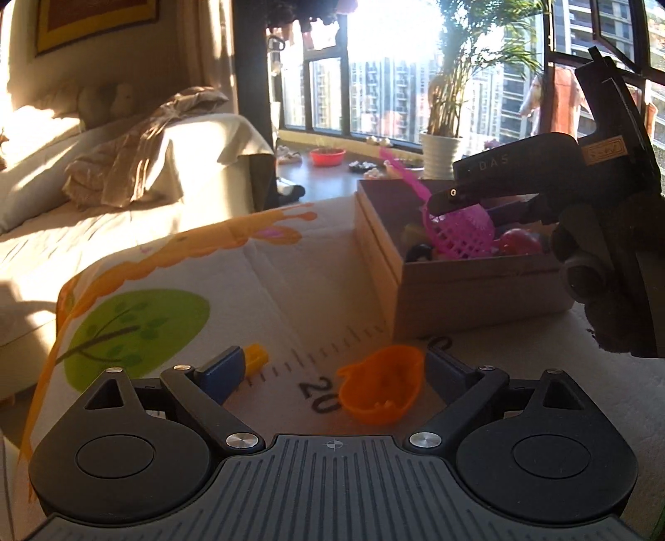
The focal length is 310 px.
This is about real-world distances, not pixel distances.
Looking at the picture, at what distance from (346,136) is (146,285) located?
3152 mm

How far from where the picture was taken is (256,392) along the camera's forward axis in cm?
19.6

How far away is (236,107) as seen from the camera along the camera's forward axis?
103.9cm

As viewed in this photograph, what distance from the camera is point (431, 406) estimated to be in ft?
0.598

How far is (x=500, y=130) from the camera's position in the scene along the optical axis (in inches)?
72.07

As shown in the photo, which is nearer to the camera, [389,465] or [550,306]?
[389,465]

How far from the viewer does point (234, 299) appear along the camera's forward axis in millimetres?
283

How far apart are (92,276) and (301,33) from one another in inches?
93.79

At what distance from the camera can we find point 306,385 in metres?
0.202

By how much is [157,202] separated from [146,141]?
0.594ft

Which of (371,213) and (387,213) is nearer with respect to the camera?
(371,213)

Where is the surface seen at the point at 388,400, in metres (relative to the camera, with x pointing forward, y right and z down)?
(0.181, 0.035, 0.078)

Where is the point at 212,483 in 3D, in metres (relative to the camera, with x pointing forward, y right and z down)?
(0.046, -0.023, 0.040)

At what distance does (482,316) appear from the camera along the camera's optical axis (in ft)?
0.747

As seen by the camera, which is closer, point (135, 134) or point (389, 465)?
point (389, 465)

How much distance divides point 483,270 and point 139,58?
168.0 centimetres

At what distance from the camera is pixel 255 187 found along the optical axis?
0.942 m
